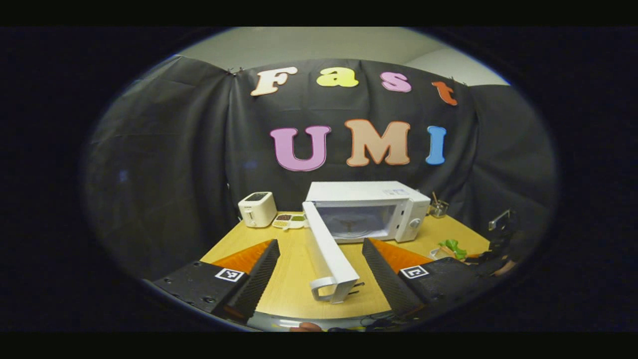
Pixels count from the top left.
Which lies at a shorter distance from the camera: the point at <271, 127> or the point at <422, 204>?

The point at <422, 204>

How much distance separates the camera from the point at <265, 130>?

Approx. 0.732 metres

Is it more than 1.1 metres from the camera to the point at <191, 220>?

No

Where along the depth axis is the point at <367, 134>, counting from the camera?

Approx. 0.712 metres

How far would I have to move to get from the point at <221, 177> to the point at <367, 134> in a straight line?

Approx. 0.846 metres

